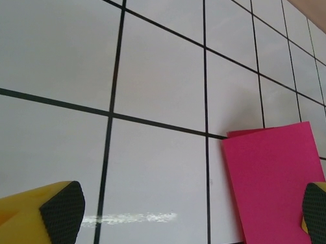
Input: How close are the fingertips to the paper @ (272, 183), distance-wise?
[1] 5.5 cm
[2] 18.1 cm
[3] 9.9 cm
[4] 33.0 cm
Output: [2] 18.1 cm
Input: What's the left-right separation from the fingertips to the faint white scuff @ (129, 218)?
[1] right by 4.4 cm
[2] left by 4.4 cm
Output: [2] left by 4.4 cm
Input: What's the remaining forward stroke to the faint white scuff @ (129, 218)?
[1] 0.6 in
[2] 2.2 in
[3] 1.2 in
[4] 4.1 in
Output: [2] 2.2 in
